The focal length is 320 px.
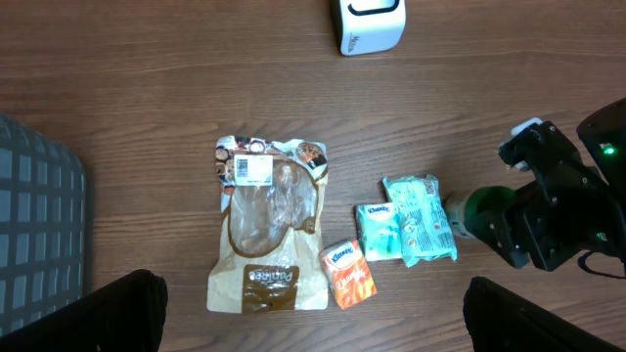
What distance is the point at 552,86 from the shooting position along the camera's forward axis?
49.7 cm

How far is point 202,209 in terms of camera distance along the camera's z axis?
43.0 cm

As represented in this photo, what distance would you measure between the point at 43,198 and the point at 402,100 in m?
0.45

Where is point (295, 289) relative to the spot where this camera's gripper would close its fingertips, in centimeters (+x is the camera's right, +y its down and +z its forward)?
(-2.3, 11.2, 31.3)

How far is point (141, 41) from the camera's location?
45.7cm

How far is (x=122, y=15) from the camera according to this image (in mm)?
460

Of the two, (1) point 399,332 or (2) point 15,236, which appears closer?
(2) point 15,236

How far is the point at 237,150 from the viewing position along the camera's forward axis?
0.41 metres

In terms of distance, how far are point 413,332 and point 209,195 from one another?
335mm

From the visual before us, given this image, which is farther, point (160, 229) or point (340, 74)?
point (340, 74)

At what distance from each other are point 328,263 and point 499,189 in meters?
0.23

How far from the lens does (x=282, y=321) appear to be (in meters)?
0.42

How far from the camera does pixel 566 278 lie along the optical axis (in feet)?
1.50

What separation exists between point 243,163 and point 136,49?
24.0cm

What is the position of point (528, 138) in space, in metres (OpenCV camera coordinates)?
(0.199, -0.036, 0.293)

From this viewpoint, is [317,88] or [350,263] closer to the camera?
[350,263]

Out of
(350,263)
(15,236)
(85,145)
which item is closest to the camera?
(15,236)

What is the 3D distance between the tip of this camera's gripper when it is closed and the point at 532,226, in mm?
271

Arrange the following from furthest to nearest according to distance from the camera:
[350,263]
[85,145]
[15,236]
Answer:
[85,145]
[350,263]
[15,236]

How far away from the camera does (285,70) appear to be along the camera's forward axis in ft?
1.53

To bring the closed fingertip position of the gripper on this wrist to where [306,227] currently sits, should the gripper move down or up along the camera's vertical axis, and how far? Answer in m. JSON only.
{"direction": "down", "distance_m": 0.033}

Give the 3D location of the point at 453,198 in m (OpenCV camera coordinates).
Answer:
(0.189, 0.030, 0.433)

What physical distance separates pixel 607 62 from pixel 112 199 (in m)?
0.78

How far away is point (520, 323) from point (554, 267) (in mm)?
280

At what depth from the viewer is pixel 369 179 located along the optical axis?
45.4 centimetres

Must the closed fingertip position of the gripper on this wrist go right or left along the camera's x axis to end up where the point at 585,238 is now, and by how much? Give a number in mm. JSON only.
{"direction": "right", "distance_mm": 228}

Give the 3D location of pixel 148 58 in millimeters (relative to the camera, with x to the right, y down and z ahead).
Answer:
(-240, -171, 454)
